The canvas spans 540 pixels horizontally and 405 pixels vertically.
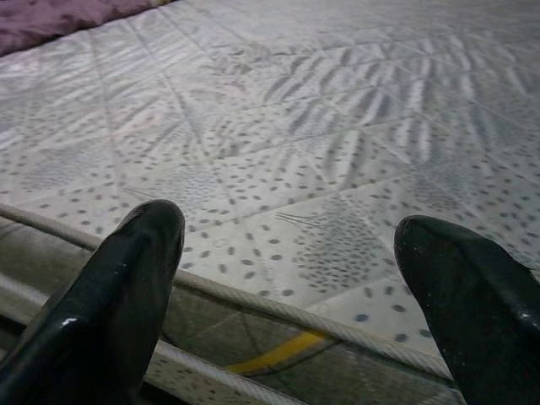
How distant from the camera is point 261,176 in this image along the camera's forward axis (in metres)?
0.35

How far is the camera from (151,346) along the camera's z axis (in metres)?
0.08

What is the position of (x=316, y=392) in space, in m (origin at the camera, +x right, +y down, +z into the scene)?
(0.030, 0.131, 0.235)

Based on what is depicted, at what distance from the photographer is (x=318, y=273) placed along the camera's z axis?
0.26 meters

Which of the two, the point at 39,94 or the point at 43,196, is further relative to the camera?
the point at 39,94

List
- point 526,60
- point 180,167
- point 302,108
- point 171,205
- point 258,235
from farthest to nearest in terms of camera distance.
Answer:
point 526,60 > point 302,108 > point 180,167 > point 258,235 > point 171,205

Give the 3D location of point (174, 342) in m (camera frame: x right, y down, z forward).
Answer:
(-0.078, 0.112, 0.271)

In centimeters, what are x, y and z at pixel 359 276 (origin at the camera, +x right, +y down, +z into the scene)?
(6.5, 5.6, 25.7)

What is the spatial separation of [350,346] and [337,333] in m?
0.01

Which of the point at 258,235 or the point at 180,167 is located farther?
the point at 180,167

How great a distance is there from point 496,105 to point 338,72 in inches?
9.43

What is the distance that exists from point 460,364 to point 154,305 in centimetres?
6.8

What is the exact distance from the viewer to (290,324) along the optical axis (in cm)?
23.3

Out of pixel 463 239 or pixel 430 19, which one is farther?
pixel 430 19

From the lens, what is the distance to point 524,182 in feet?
1.14

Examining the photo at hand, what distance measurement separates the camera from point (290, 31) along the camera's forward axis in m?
0.76

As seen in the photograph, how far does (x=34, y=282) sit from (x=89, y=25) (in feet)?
2.38

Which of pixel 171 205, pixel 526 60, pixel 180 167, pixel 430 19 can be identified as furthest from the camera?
pixel 430 19

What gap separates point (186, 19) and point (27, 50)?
35.7 centimetres

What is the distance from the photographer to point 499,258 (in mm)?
68

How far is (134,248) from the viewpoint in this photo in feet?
0.23

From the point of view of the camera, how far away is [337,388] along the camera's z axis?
22.8 cm

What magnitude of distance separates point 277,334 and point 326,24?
0.77 m
